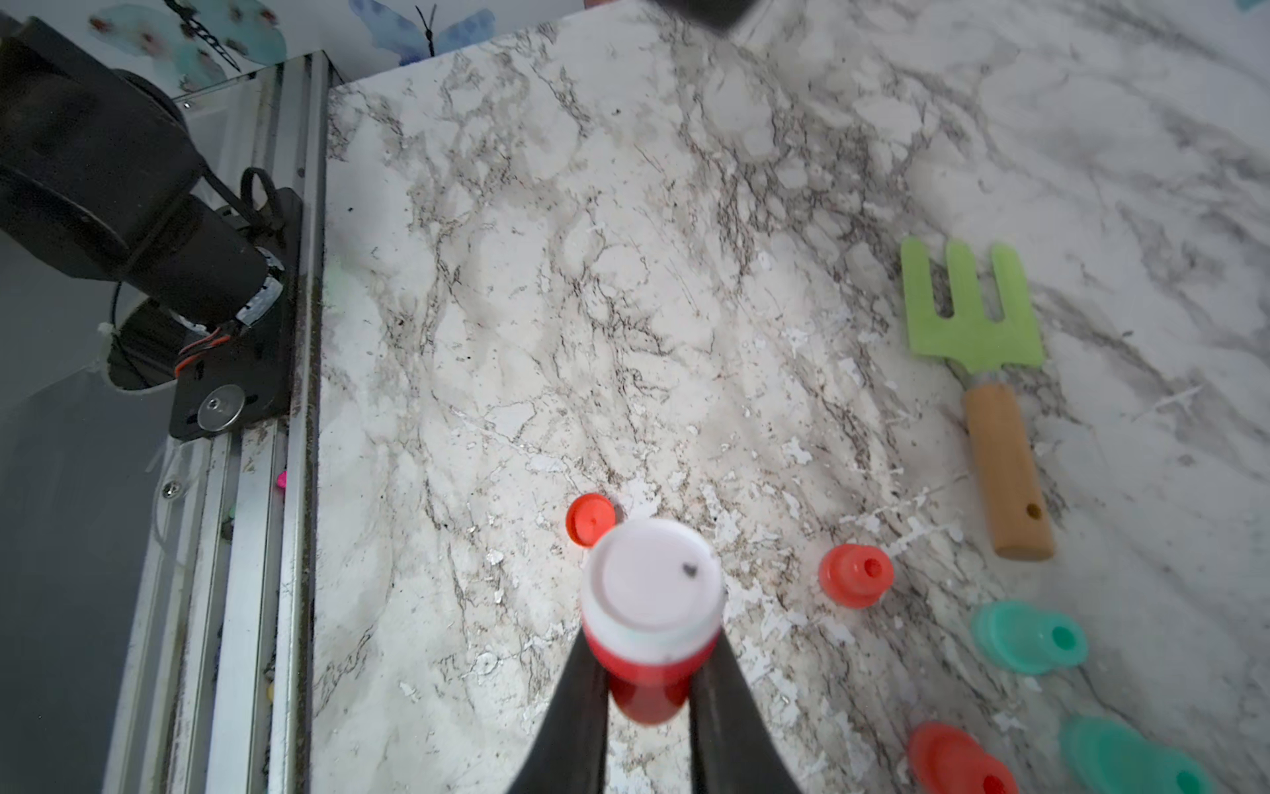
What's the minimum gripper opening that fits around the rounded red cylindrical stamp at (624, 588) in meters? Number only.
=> 0.023
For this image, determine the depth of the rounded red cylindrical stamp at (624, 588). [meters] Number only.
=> 0.076
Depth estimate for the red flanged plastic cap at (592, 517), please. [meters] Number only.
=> 0.240
